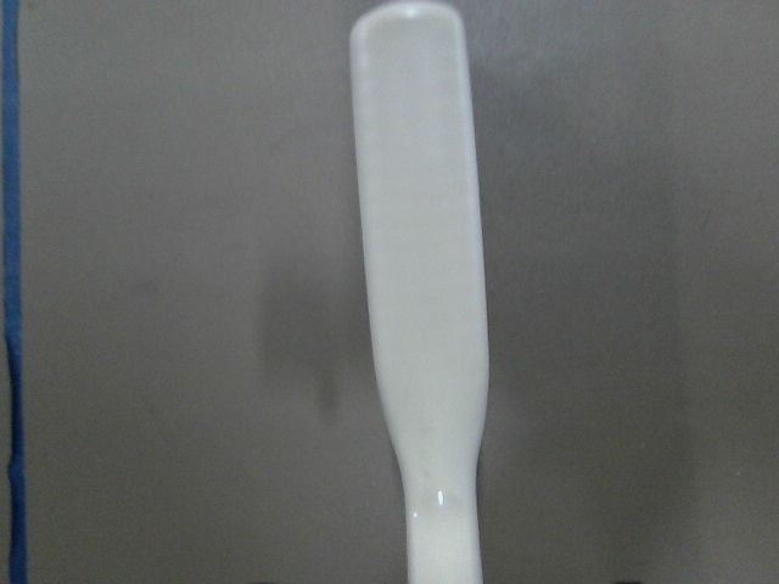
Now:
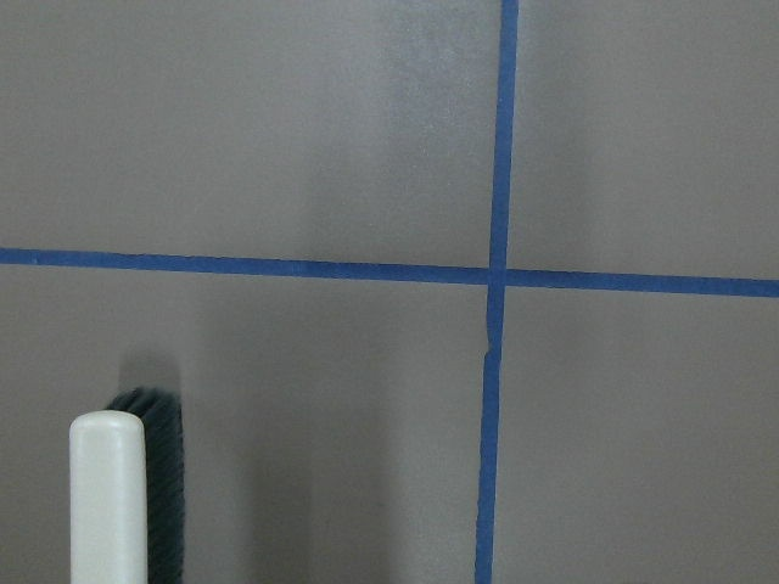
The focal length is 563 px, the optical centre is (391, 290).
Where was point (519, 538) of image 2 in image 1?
out of view
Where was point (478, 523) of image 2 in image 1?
out of view
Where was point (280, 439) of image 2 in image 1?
[620, 113]
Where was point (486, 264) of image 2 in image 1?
out of view
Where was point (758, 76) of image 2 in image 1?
out of view
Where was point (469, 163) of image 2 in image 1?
out of view
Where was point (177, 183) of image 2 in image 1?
out of view
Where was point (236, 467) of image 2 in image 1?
[554, 162]
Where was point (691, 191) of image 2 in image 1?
out of view
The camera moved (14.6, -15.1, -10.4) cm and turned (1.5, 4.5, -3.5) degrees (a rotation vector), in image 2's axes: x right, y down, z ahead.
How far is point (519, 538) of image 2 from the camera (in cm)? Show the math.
Match in image 1: out of view, so can't triangulate
Depth ≈ 32.9 cm
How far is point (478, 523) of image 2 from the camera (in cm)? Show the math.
Match in image 1: out of view, so can't triangulate
Depth ≈ 33.1 cm
